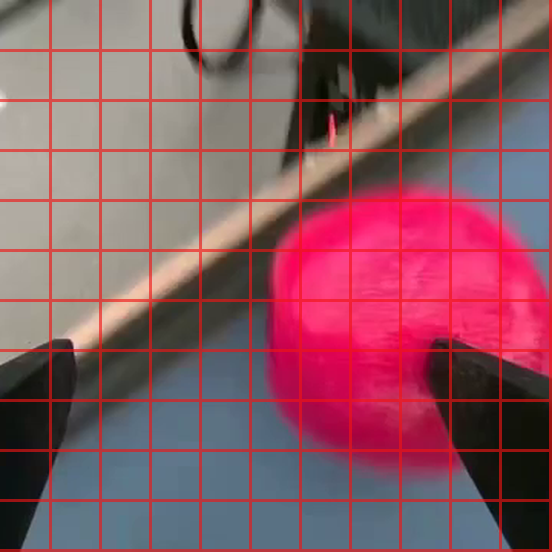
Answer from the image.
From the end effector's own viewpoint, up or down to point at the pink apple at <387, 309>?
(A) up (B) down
(A)
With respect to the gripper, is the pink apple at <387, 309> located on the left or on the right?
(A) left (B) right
(B)
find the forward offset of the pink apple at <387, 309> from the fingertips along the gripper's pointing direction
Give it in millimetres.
9 millimetres.
